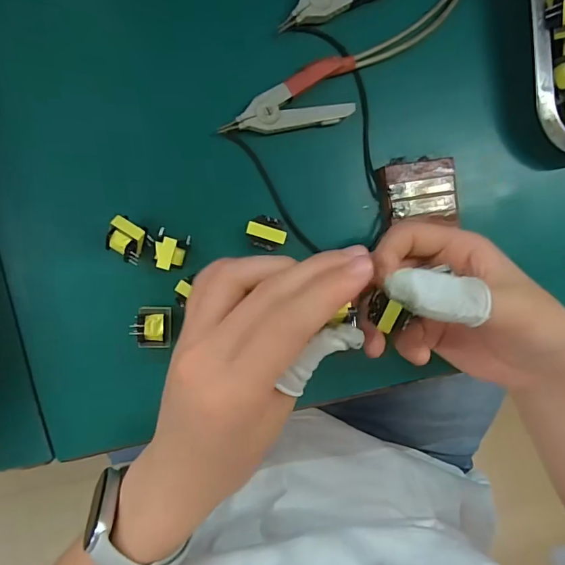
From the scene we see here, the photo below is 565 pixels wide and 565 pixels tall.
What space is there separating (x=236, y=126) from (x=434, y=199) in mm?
139

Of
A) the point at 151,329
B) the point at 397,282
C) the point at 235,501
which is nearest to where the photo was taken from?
the point at 397,282

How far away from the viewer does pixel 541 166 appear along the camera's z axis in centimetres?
30.0

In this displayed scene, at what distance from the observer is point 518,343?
0.734 ft

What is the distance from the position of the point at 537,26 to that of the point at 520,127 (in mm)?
62

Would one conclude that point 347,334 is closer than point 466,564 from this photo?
Yes

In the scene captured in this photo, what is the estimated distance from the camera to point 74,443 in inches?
11.26

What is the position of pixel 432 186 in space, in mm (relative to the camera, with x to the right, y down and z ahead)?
(100, -64, 277)

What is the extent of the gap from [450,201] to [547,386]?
0.127 metres

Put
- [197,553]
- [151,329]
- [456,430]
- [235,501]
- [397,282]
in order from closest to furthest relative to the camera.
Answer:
[397,282] → [151,329] → [197,553] → [235,501] → [456,430]

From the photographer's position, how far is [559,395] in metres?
0.234

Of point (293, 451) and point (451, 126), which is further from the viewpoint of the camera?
point (293, 451)

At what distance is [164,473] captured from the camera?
8.21 inches

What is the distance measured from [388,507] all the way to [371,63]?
37.1 centimetres

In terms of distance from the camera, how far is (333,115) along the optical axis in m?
0.268

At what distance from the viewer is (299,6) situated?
0.842 ft

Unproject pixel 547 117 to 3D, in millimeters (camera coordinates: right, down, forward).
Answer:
(172, -107, 269)

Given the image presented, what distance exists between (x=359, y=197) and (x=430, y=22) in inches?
4.79

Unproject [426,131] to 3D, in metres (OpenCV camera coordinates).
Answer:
(0.100, -0.105, 0.288)

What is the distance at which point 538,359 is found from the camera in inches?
8.93

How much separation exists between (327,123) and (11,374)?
0.256 metres

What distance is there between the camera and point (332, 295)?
0.169 m

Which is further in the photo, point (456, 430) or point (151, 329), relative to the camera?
point (456, 430)
